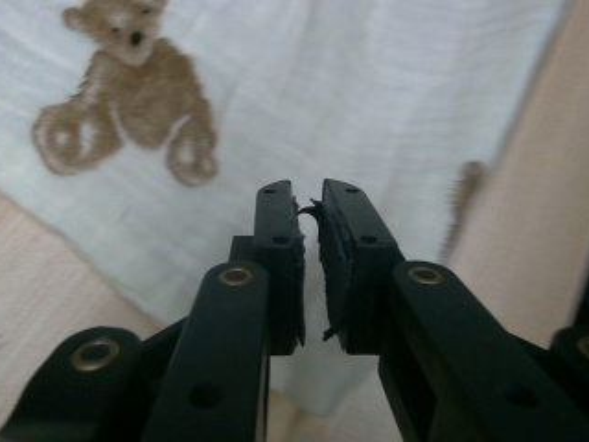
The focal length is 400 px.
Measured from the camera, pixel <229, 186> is 134 millimeters away.
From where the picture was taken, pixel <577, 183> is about 148 millimeters away.
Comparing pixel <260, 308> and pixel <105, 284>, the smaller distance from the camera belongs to pixel <260, 308>.
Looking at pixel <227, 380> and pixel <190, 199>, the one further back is pixel <190, 199>.
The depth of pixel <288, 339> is 84 millimeters.
